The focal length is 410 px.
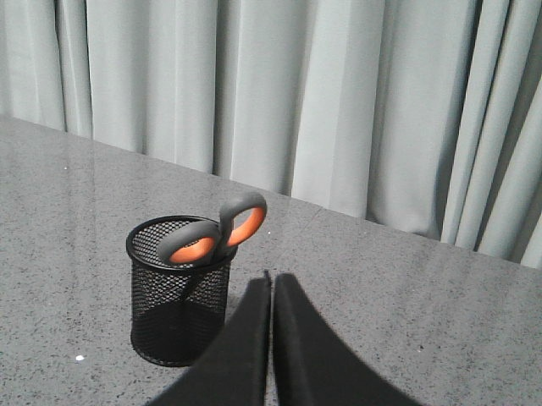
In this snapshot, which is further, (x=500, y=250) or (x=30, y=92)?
(x=30, y=92)

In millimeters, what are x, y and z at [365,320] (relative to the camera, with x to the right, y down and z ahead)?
(94, 130, 430)

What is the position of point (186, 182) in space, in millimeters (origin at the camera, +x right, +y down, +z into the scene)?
(-146, -20, 693)

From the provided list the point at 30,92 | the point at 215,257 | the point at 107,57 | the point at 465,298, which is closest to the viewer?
the point at 215,257

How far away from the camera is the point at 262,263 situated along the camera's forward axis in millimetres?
503

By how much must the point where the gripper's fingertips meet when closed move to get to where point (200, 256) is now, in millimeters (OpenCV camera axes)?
(-52, 12, 172)

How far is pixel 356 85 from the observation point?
0.60 meters

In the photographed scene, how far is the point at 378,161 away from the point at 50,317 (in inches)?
19.59

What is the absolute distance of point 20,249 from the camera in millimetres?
459

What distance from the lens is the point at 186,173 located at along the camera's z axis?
0.73 metres

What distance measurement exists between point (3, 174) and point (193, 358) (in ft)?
1.54

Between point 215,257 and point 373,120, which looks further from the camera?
point 373,120

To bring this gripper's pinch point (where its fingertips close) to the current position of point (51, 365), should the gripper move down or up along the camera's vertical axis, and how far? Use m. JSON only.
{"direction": "down", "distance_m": 0.102}

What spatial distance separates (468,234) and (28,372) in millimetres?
572

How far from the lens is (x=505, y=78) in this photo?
1.792ft

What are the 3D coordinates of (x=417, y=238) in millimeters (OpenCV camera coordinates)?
(213, 65, 620)

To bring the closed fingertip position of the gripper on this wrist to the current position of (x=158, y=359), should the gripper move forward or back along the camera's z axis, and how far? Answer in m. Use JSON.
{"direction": "forward", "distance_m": 0.224}

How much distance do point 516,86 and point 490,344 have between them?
0.33m

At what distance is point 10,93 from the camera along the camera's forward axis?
0.88m

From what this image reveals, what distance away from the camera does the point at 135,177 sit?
68.3cm

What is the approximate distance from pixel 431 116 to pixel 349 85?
12.9cm

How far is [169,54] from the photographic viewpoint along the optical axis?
0.72 m

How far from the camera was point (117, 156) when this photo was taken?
756mm

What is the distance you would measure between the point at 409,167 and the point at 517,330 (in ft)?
0.92

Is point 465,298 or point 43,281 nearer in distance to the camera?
point 43,281

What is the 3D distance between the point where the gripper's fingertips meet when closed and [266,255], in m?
0.41

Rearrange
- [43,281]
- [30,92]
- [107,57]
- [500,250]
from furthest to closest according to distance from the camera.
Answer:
[30,92], [107,57], [500,250], [43,281]
